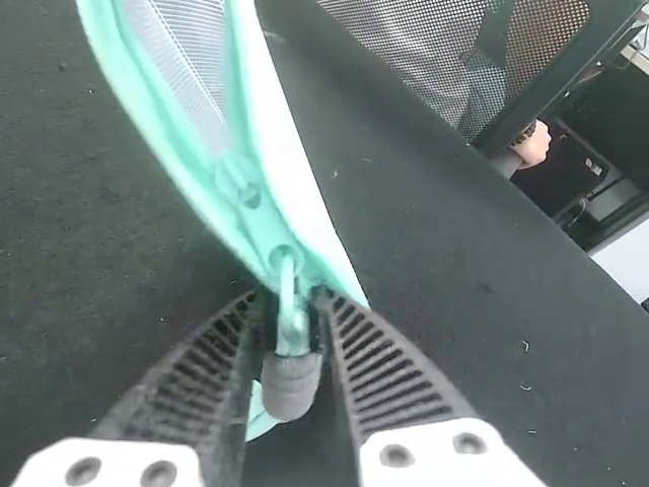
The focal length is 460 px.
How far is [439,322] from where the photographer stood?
0.32 metres

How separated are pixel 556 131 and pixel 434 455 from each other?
1697 mm

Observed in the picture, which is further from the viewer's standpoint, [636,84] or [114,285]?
[636,84]

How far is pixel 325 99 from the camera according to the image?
1.392 feet

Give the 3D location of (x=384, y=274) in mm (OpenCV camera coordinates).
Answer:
(45, 26, 322)

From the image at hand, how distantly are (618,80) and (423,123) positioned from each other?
3.840ft

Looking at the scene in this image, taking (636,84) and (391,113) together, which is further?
(636,84)

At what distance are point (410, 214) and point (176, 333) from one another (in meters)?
0.21

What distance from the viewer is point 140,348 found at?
22.7cm

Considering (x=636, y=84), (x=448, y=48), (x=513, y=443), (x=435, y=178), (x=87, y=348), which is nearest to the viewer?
(x=87, y=348)

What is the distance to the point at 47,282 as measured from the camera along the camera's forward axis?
22.8 cm

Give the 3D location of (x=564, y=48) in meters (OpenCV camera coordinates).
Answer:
(0.248, -0.193, 0.468)

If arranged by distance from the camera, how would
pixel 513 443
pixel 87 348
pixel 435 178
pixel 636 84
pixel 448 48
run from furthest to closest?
pixel 636 84
pixel 448 48
pixel 435 178
pixel 513 443
pixel 87 348

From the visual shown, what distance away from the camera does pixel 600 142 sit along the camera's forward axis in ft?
4.90

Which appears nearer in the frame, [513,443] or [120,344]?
[120,344]

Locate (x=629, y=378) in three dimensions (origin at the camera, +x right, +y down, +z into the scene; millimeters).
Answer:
(242, 110, 360)

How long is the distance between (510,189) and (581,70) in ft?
0.49

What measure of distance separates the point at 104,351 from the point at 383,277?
0.18 meters

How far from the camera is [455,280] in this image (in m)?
0.35

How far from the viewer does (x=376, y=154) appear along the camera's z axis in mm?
406

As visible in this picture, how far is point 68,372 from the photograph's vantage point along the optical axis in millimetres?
208

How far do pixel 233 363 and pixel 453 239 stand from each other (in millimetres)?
309

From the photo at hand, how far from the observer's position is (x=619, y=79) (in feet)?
4.29
